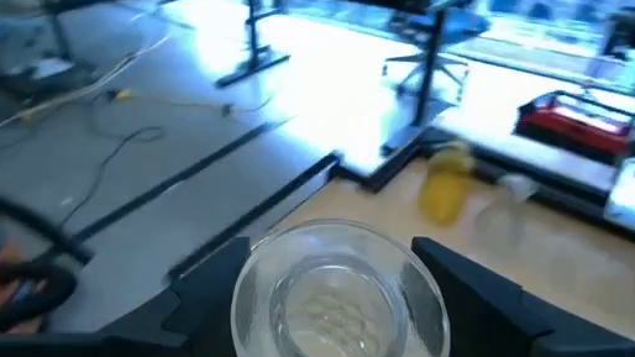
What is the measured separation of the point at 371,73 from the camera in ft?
9.84

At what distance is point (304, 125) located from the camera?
2406 mm

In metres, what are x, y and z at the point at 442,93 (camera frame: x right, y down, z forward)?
(0.832, -0.569, 2.734)

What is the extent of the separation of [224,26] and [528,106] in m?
2.82

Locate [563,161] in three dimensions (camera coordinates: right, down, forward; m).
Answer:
(0.420, -0.029, 0.706)

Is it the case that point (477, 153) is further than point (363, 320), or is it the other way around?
point (477, 153)

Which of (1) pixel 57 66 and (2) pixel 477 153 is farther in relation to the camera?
(1) pixel 57 66

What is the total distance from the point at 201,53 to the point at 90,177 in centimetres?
165.5

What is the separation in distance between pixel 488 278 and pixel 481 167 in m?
0.64

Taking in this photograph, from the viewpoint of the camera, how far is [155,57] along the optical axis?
3155 mm

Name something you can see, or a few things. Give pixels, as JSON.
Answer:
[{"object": "small clear glass vase", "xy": [340, 316]}]

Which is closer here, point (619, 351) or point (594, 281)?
point (619, 351)

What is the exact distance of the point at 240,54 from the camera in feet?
10.68

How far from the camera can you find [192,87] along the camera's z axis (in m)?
2.79

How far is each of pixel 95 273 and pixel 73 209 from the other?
0.45m

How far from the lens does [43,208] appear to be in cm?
176.5

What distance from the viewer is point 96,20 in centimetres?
377.3

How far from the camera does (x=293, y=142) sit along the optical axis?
2.25 meters
